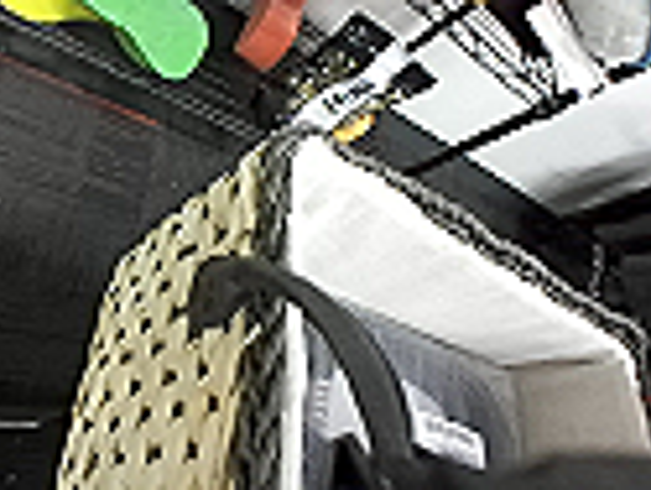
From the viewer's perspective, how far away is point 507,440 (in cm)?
42.4

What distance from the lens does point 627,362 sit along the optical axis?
0.405 meters

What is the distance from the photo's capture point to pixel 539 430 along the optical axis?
42.7cm

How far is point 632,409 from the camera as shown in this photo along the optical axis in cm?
38.8
